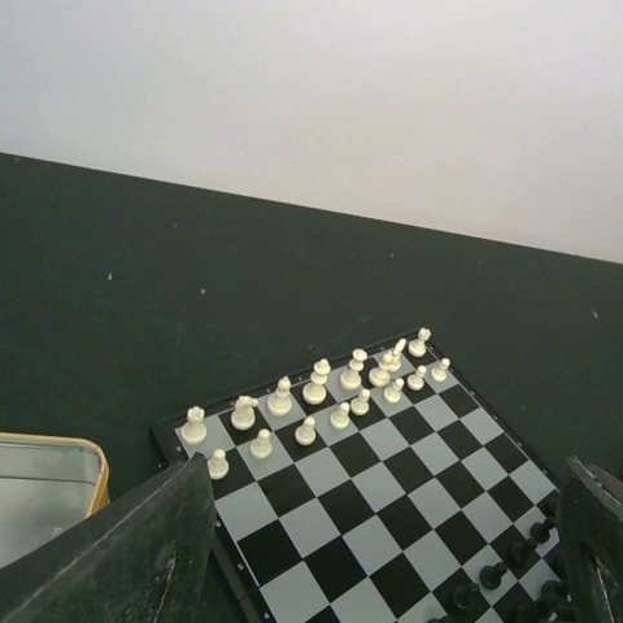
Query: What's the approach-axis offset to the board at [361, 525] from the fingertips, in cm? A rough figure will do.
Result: 19 cm
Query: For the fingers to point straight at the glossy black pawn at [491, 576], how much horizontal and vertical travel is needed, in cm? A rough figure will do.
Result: right: 7 cm, down: 24 cm
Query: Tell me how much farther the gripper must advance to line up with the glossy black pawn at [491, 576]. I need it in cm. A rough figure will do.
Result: 17 cm
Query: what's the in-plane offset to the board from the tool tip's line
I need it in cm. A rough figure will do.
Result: left: 2 cm, down: 22 cm
